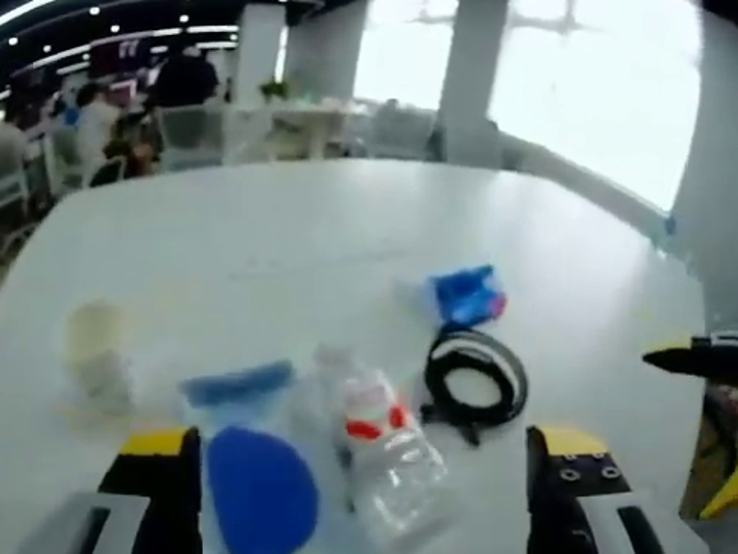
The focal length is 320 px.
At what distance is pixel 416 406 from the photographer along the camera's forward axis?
272 mm

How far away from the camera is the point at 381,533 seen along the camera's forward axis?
169mm

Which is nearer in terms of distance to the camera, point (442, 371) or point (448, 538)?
point (448, 538)

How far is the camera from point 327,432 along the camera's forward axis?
0.236 metres

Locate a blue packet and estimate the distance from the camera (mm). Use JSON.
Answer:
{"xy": [465, 295], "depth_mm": 408}

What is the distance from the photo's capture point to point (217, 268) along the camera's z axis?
39.8 cm

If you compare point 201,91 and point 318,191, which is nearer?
point 318,191

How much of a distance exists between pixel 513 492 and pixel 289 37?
6.351 meters

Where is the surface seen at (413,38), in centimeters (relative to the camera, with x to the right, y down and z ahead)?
(52.4, -272.8, 290.4)

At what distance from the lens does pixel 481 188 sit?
102.0 cm

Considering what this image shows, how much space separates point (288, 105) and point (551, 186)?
2.477m

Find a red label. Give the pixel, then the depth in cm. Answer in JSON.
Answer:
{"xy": [365, 430], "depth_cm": 19.1}

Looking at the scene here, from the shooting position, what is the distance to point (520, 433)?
25.4 cm

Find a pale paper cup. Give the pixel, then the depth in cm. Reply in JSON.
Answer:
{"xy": [100, 356], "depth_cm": 16.5}

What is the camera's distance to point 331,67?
4277 mm

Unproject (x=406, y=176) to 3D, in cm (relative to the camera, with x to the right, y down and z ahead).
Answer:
(11.4, -30.9, 94.9)

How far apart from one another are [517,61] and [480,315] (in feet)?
8.789

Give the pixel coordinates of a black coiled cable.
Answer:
(472, 379)

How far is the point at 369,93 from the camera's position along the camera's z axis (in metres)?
3.770

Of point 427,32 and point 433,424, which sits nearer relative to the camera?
point 433,424

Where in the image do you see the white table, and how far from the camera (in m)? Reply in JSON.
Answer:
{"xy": [303, 236], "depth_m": 0.509}

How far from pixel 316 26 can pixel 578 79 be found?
15.320ft
